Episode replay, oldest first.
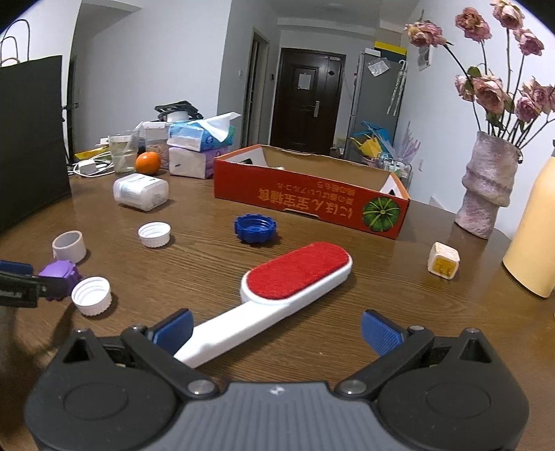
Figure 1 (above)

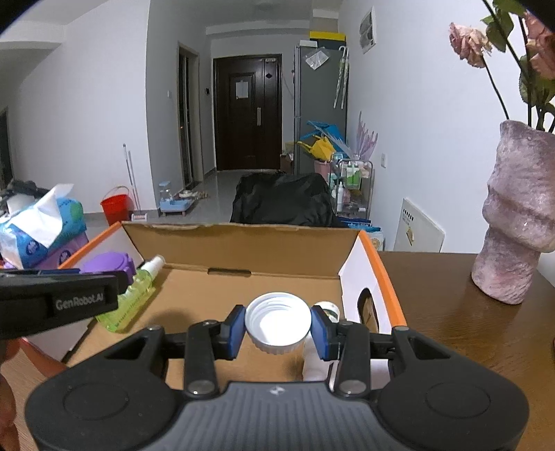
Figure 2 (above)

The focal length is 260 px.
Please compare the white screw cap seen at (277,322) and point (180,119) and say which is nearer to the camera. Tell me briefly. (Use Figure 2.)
The white screw cap seen at (277,322), it seems.

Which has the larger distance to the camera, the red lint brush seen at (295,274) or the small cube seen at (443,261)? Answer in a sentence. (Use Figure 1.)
The small cube is deeper.

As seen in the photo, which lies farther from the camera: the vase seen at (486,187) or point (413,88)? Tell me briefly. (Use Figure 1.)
Point (413,88), I'd say.

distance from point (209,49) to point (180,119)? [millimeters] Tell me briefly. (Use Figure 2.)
Estimated: 1767mm.

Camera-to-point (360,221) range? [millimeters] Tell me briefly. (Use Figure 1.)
About 393mm from the camera.

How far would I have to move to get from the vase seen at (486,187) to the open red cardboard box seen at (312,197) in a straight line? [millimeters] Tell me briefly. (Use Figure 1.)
About 410mm.

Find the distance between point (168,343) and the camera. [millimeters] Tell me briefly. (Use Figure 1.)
Close to 97mm.

